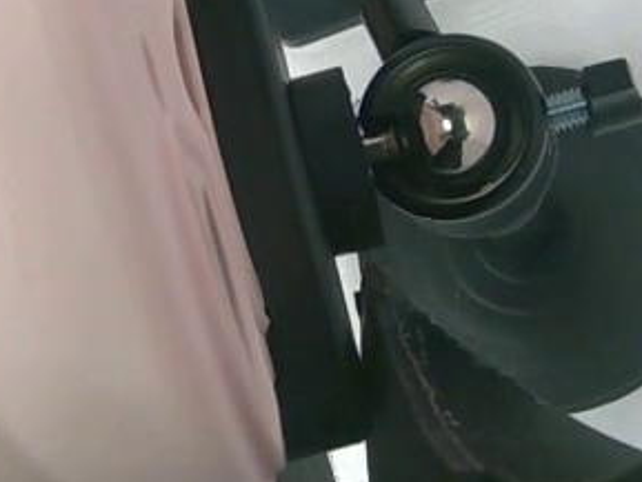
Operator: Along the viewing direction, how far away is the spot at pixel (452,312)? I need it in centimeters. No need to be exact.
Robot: 28 centimeters.
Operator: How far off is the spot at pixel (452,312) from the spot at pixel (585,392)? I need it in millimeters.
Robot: 47 millimeters.
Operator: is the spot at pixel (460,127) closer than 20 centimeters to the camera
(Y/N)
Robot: Y.
